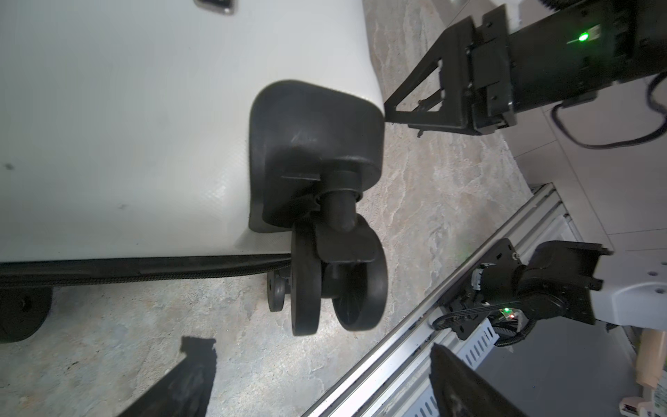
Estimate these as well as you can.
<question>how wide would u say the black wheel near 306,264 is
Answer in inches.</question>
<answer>0.5in.</answer>
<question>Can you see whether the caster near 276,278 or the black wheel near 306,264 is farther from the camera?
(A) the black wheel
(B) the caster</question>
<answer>B</answer>
